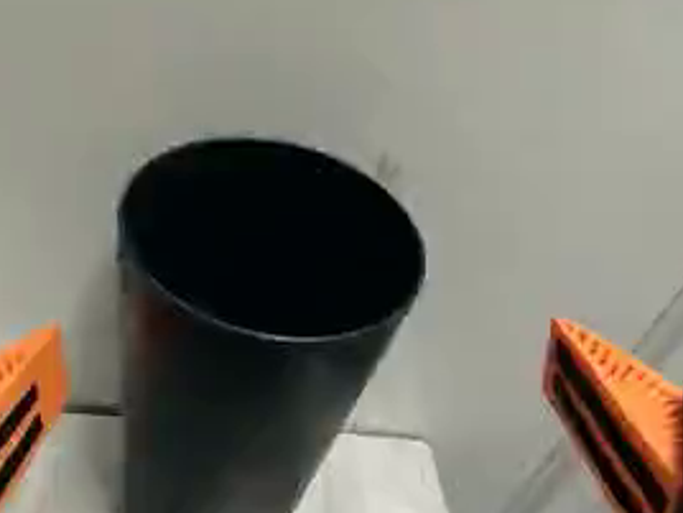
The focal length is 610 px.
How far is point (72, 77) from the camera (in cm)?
20.2
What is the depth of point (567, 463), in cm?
35.7
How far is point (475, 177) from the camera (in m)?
0.234
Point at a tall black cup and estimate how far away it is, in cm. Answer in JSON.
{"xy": [271, 264], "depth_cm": 23.2}
